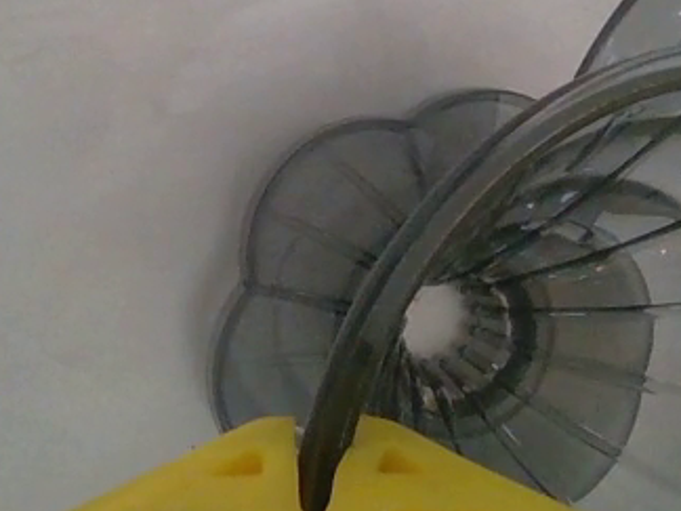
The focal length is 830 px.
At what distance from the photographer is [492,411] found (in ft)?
0.568

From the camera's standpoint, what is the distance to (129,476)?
160 millimetres

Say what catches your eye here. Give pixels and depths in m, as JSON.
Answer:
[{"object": "dripper", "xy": [642, 287], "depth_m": 0.150}]

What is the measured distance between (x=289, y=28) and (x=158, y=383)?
7.2 cm

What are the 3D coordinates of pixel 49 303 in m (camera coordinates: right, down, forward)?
(-0.053, 0.009, 0.149)

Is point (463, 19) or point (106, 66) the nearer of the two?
point (106, 66)

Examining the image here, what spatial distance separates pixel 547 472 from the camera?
0.554 feet

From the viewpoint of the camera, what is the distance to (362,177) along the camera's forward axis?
0.534 feet

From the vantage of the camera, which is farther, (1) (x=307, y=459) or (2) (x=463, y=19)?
(2) (x=463, y=19)

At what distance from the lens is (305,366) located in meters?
0.165

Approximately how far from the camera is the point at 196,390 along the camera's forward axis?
0.531 ft

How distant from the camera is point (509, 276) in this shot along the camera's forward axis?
165 mm

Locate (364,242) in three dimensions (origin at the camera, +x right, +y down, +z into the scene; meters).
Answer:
(0.005, -0.003, 0.164)

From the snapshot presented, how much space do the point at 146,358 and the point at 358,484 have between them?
0.088 m

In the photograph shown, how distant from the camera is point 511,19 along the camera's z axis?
0.563 ft

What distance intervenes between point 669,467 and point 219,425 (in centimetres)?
8.3

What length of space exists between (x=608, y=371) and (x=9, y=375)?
111 mm
